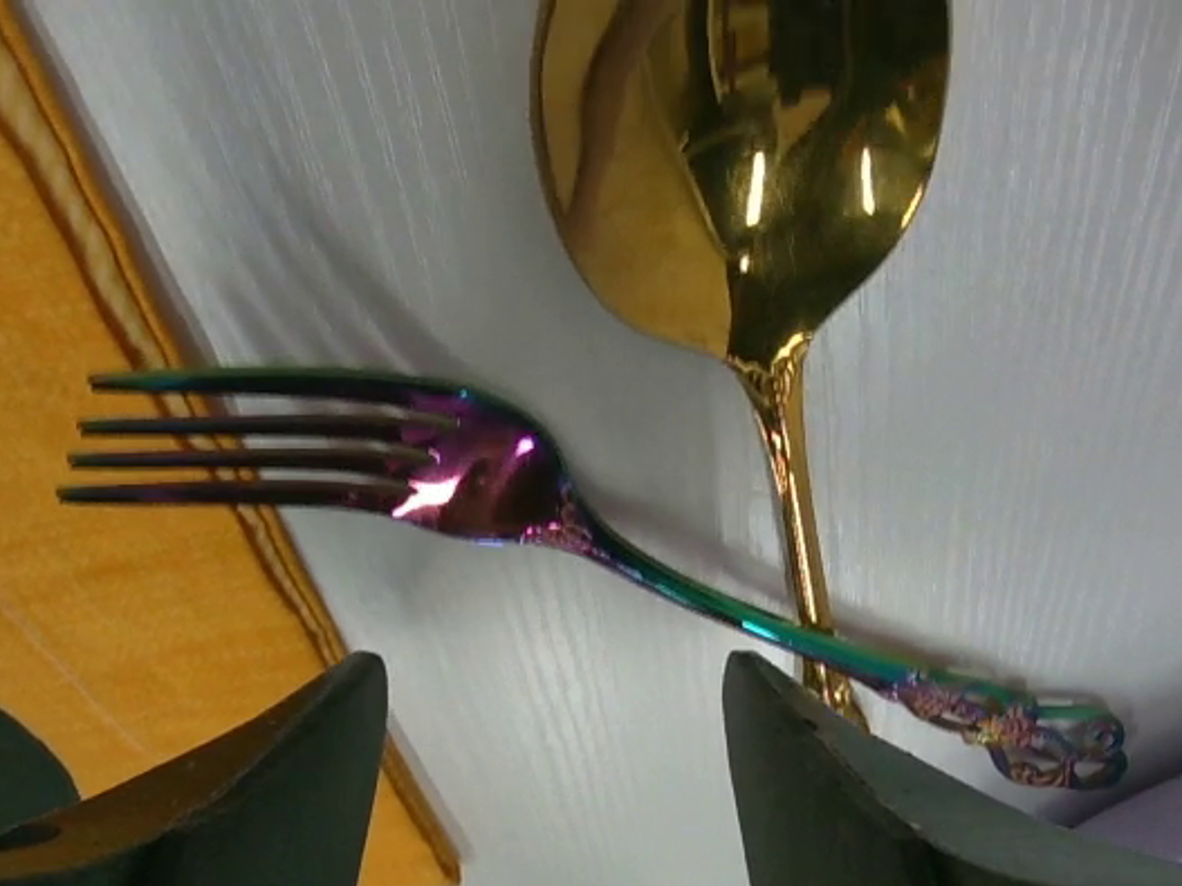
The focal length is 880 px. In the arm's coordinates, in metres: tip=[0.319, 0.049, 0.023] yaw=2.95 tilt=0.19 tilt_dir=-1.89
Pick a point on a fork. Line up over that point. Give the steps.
Fork: at (442, 458)
Where the gripper would land: (551, 623)
Error right in the picture ≈ -0.015 m
Error up in the picture ≈ 0.038 m
Picture right, in the arm's axes = (cos(yaw), sin(yaw)) = (cos(2.95), sin(2.95)) = (-0.982, 0.190)
Picture up, in the arm's axes = (-sin(yaw), cos(yaw)) = (-0.190, -0.982)
Move = error right × picture right + error up × picture up = -0.015 × (-0.982, 0.190) + 0.038 × (-0.190, -0.982) = (0.008, -0.040) m
New position = tip + move = (0.319, 0.049) + (0.008, -0.040) = (0.327, 0.009) m
Distance to move = √(0.008² + (-0.040)²) = 0.041 m
Lined up to begin with (within 0.02 m)? 0.041 ≥ 0.02, so no
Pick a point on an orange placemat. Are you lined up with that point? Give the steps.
Orange placemat: at (133, 633)
Where the gripper would land: (551, 623)
Error right in the picture ≈ -0.073 m
Error up in the picture ≈ 0.001 m
Picture right, in the arm's axes = (cos(yaw), sin(yaw)) = (cos(2.95), sin(2.95)) = (-0.982, 0.190)
Picture up, in the arm's axes = (-sin(yaw), cos(yaw)) = (-0.190, -0.982)
Move = error right × picture right + error up × picture up = -0.073 × (-0.982, 0.190) + 0.001 × (-0.190, -0.982) = (0.071, -0.015) m
New position = tip + move = (0.319, 0.049) + (0.071, -0.015) = (0.390, 0.034) m
Distance to move = √(0.071² + (-0.015)²) = 0.073 m
Lined up (within 0.02 m)? 0.073 ≥ 0.02, so no
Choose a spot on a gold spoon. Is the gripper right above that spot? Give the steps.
Gold spoon: at (736, 151)
Where the gripper would land: (551, 623)
Error right in the picture ≈ 0.021 m
Error up in the picture ≈ 0.082 m
Picture right, in the arm's axes = (cos(yaw), sin(yaw)) = (cos(2.95), sin(2.95)) = (-0.982, 0.190)
Picture up, in the arm's axes = (-sin(yaw), cos(yaw)) = (-0.190, -0.982)
Move = error right × picture right + error up × picture up = 0.021 × (-0.982, 0.190) + 0.082 × (-0.190, -0.982) = (-0.036, -0.077) m
New position = tip + move = (0.319, 0.049) + (-0.036, -0.077) = (0.283, -0.028) m
Distance to move = √((-0.036)² + (-0.077)²) = 0.085 m
Lined up (within 0.02 m)? 0.085 ≥ 0.02, so no
